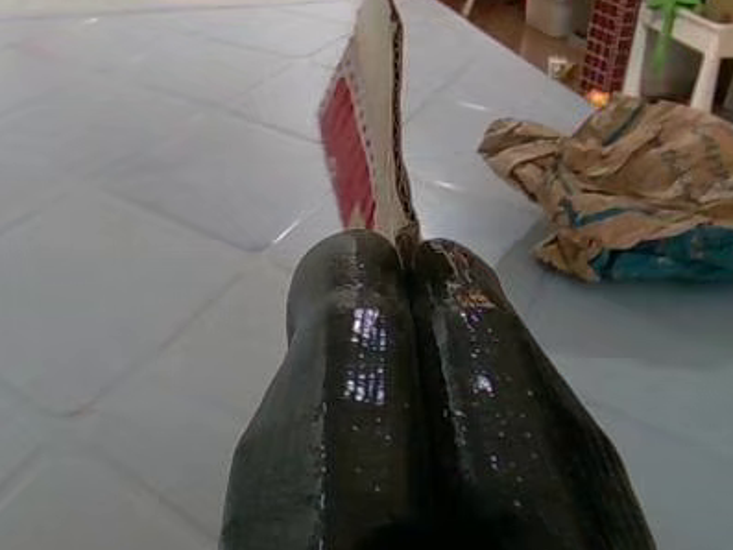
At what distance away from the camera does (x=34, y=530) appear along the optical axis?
0.189m

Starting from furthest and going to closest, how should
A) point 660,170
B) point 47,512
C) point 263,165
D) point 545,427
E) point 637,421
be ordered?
point 263,165 → point 660,170 → point 637,421 → point 47,512 → point 545,427

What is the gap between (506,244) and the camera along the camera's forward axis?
0.315m

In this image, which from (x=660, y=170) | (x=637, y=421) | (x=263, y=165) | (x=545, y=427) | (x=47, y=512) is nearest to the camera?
(x=545, y=427)

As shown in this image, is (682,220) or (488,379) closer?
(488,379)

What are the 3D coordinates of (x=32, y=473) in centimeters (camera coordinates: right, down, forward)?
(-9.0, 5.3, 20.4)

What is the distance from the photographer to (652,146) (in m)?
0.320

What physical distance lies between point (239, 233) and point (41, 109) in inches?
7.97

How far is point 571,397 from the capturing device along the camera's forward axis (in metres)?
0.073

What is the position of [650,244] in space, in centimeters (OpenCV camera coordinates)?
(10.6, -1.2, 28.3)

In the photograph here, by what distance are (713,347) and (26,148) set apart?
33.7 centimetres

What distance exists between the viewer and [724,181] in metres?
0.307

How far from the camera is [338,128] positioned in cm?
16.2

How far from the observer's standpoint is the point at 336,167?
0.540ft

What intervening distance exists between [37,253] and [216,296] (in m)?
0.082

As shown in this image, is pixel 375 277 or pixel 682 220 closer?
pixel 375 277

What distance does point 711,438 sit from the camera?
22.1cm

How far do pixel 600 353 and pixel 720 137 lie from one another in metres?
0.136

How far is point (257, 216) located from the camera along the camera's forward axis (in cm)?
32.9

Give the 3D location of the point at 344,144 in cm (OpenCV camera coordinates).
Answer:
(-0.5, -2.8, 15.7)

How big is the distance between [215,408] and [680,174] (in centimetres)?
20.8

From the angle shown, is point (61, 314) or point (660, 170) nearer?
point (61, 314)

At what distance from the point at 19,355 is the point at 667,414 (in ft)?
0.669
